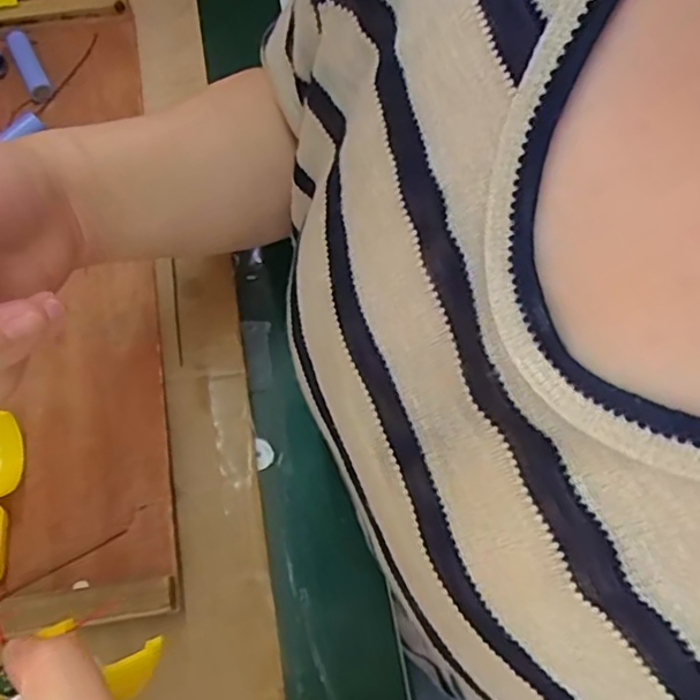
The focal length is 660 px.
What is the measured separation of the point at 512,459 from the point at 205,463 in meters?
0.25

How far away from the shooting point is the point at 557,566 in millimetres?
209

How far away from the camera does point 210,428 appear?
0.42m

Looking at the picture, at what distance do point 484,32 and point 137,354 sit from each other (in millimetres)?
302

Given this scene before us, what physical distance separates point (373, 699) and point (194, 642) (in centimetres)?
10.7

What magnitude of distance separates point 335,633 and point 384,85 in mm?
312

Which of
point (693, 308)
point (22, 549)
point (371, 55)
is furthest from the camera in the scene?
point (22, 549)

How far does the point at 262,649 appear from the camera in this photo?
0.39 metres

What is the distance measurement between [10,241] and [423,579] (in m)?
0.20

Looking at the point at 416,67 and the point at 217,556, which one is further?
the point at 217,556

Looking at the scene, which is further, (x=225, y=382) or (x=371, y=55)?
(x=225, y=382)

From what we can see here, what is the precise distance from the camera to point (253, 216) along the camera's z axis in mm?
363

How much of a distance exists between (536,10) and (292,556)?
1.066 feet

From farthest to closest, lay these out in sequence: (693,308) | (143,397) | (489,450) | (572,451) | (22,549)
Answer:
(143,397)
(22,549)
(489,450)
(572,451)
(693,308)

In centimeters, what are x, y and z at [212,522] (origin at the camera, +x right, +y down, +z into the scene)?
(-8.6, 10.5, 40.8)

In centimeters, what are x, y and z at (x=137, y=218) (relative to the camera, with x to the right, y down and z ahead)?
(-10.4, -6.4, 30.9)

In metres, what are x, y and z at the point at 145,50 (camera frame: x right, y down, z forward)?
(-0.170, -0.250, 0.519)

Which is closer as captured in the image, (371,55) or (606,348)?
(606,348)

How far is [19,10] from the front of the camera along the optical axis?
1.607 feet

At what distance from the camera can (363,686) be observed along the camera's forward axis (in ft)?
1.31

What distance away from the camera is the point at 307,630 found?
1.324 ft

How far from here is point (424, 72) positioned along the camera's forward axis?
22.2cm

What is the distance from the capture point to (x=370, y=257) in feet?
0.82
